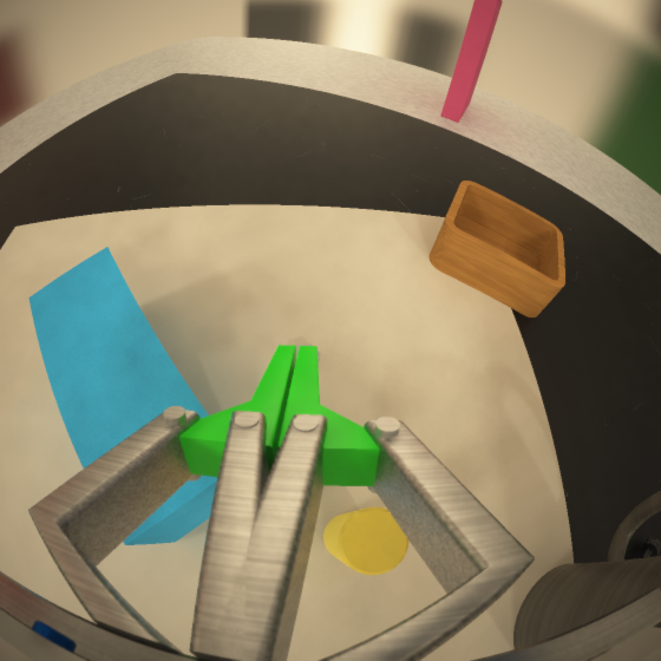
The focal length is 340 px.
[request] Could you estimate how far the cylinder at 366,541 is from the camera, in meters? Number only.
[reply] 0.087
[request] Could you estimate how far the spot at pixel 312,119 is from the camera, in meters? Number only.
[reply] 0.345
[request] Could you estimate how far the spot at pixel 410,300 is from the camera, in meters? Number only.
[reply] 0.207
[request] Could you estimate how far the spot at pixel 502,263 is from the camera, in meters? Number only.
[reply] 0.194
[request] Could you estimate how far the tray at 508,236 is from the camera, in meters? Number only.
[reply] 0.252
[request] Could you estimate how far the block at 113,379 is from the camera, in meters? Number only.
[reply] 0.106
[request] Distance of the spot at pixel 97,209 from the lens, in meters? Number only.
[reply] 0.231
